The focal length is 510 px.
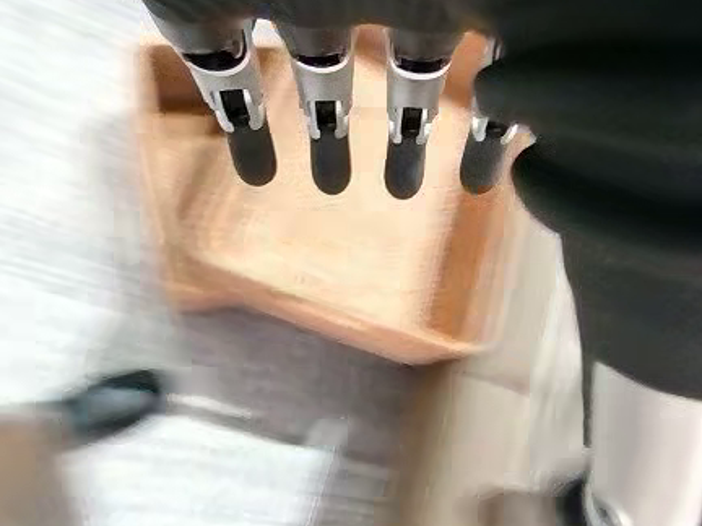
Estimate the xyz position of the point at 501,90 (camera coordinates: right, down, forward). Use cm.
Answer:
(1.9, -2.2, 6.6)

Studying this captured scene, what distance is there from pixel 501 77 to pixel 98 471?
0.634 m

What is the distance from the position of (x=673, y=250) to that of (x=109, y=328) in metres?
0.639

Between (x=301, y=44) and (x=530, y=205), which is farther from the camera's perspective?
(x=301, y=44)

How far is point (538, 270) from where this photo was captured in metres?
0.512

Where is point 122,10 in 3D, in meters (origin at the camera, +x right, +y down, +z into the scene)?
(-0.302, -0.333, 0.701)

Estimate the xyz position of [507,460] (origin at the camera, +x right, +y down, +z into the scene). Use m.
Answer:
(0.141, 0.178, 0.446)

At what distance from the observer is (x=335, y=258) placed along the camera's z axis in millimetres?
564

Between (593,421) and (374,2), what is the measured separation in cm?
7.5

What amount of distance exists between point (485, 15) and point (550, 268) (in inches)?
19.13

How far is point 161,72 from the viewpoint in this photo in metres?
0.598

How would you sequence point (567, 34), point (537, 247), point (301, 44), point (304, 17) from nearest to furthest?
point (567, 34) → point (304, 17) → point (301, 44) → point (537, 247)

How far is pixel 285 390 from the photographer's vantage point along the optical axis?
0.642 meters

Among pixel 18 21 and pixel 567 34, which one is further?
pixel 18 21

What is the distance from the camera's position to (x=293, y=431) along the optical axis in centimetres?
63.3

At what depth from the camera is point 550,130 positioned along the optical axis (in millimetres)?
62

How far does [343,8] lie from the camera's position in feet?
0.282

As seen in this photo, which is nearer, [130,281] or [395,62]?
[395,62]

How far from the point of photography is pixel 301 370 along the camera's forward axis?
654 mm

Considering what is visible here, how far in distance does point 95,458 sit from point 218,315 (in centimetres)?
20.8

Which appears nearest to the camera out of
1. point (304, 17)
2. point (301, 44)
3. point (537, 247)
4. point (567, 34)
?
point (567, 34)

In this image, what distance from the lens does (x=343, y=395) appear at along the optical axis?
0.664 metres

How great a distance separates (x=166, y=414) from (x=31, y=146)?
1.181 feet
